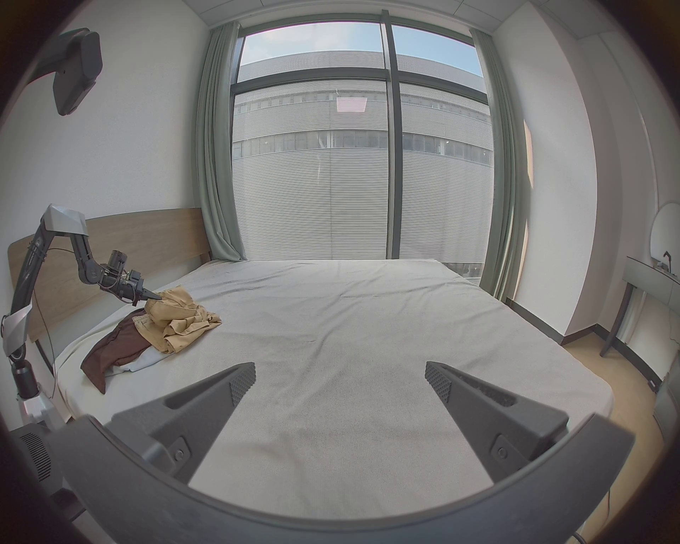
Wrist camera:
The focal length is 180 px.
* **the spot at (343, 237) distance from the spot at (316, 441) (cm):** 144.5
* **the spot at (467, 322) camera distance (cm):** 57.5
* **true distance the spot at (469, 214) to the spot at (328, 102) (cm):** 156.6
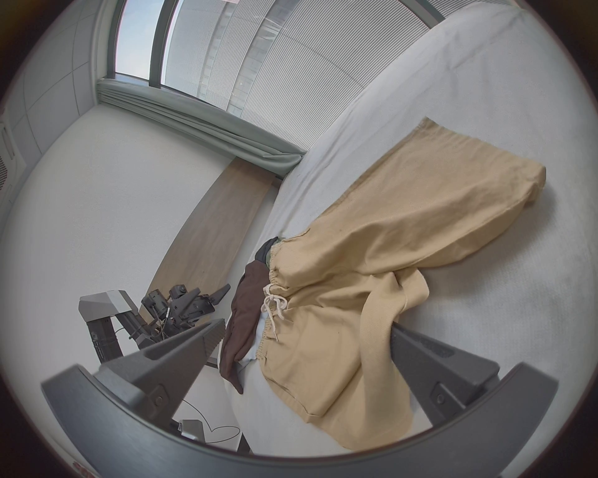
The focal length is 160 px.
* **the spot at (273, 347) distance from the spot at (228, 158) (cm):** 145.3
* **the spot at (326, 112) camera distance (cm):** 94.1
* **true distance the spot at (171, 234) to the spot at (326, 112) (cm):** 131.1
